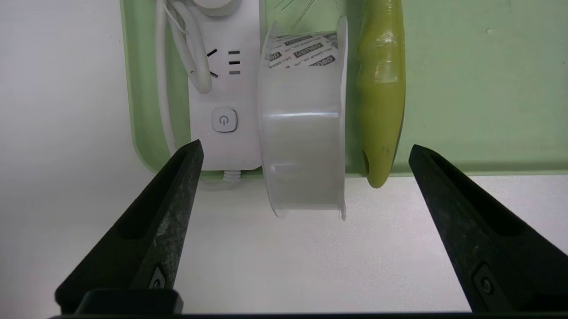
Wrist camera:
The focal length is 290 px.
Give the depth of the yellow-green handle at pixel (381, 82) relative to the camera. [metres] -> 0.169 m
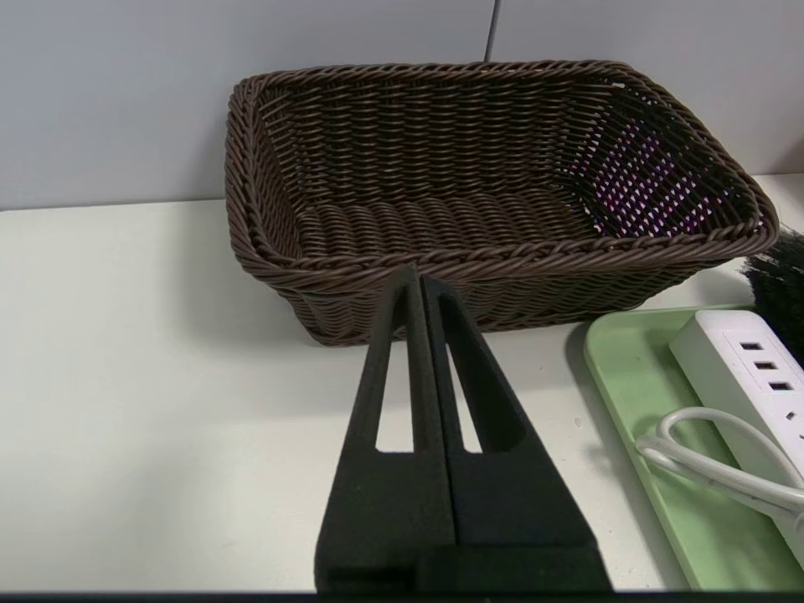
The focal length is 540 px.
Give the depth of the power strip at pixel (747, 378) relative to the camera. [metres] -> 0.295 m
